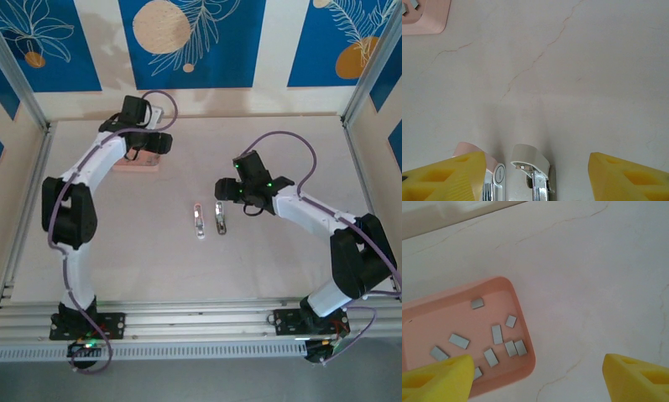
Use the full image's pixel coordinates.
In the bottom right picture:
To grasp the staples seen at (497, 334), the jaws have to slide left.
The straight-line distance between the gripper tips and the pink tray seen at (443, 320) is 196 mm.
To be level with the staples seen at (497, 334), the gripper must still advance 119 mm.
